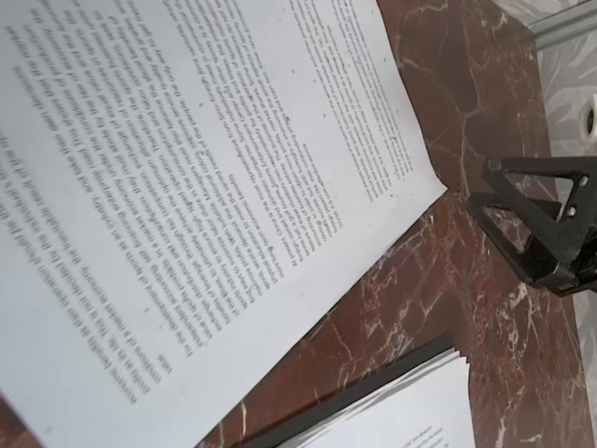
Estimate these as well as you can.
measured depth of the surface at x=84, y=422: 20.4 centimetres
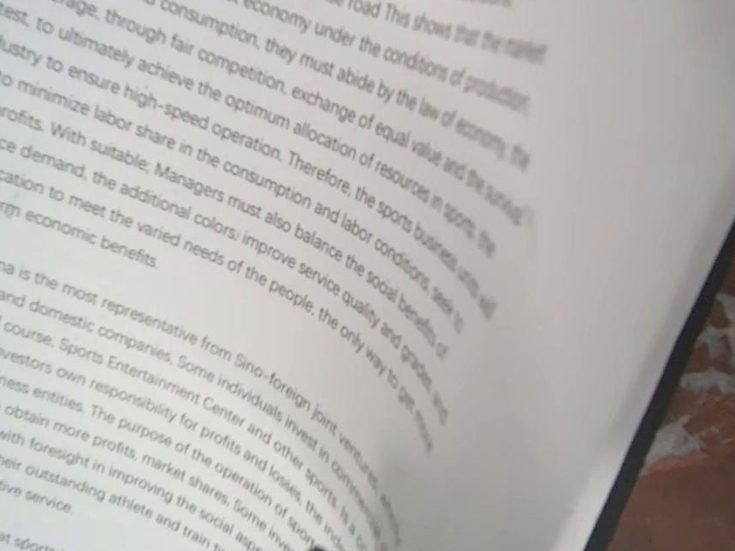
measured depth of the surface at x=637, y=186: 12.5 centimetres
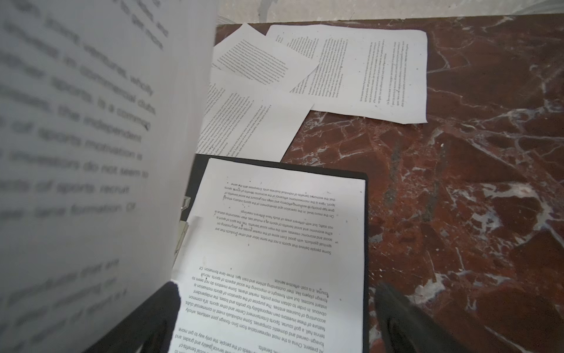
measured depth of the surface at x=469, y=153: 24.6 centimetres
